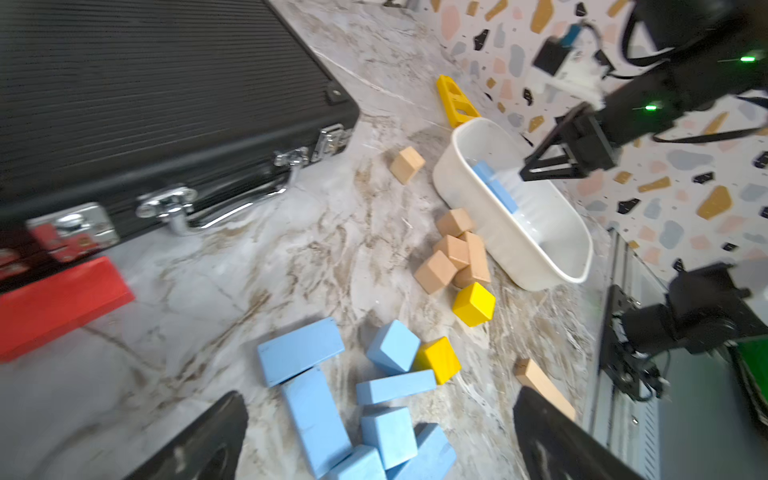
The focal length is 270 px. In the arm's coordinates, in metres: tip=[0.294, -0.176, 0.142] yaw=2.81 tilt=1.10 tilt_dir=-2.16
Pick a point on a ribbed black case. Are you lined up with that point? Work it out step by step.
Ribbed black case: pixel (153, 94)
Where the gripper would land, going straight down: (304, 418)
Gap right in the image ≈ -0.142 m
Gap up in the image ≈ 0.175 m
Image right, in the arm's axes = (cos(yaw), sin(yaw)) = (cos(2.81), sin(2.81)) = (-0.946, 0.326)
Image up, in the arm's axes = (-sin(yaw), cos(yaw)) = (-0.326, -0.946)
Move = gap right * image right + gap up * image up = -0.142 * (-0.946, 0.326) + 0.175 * (-0.326, -0.946) = (0.077, -0.212) m
New position = tip + move = (0.294, -0.176) + (0.077, -0.212) = (0.371, -0.388) m
Length of the move = sqrt(0.077^2 + (-0.212)^2) = 0.226 m
Lined up (within 0.02 m)? 0.226 >= 0.02, so no
